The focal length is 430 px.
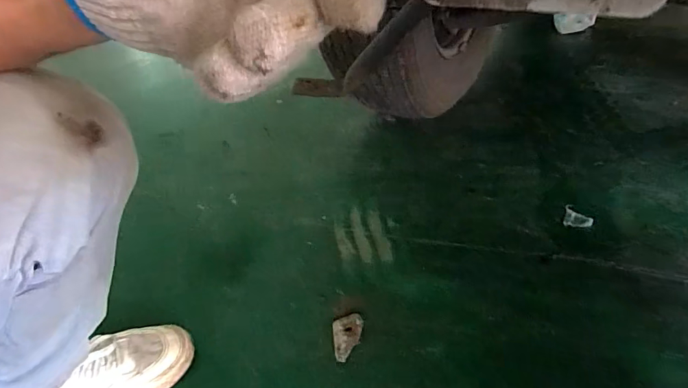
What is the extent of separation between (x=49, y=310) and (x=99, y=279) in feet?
0.144

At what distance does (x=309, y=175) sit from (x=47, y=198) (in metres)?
0.661

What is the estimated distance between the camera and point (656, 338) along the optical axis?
558 mm

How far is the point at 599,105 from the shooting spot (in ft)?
3.397

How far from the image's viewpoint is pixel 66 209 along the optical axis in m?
0.300

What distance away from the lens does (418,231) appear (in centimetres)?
75.9

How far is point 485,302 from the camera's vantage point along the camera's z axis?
0.635 m

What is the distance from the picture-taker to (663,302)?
0.595m

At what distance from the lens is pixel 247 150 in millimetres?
1043

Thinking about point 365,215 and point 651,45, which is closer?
point 365,215

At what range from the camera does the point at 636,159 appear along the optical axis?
2.804 feet

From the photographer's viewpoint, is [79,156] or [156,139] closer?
[79,156]

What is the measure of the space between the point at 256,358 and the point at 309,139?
0.576 metres

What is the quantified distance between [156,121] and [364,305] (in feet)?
2.690

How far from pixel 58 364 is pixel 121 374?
0.118 meters

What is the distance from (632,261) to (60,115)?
29.56 inches

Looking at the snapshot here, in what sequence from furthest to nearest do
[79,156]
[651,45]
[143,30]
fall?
1. [651,45]
2. [79,156]
3. [143,30]

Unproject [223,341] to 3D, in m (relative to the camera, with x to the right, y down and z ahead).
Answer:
(-0.177, 0.216, 0.629)

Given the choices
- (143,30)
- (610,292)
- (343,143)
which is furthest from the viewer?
(343,143)

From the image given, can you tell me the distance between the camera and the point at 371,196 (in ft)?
2.775

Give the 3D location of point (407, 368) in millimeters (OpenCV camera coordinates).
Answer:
(85, 231, 570)

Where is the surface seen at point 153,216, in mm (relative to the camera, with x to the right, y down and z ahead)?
(-388, 46, 872)

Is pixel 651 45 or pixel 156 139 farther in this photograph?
pixel 651 45
